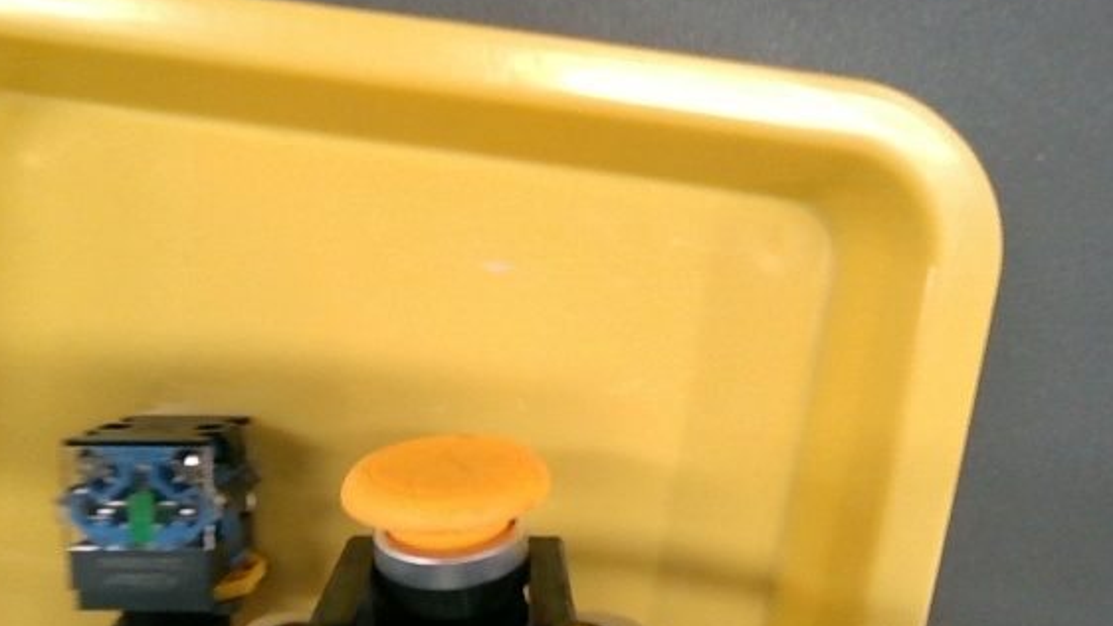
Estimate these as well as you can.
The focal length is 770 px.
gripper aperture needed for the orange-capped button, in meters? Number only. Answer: 0.037
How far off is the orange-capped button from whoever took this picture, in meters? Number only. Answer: 0.135
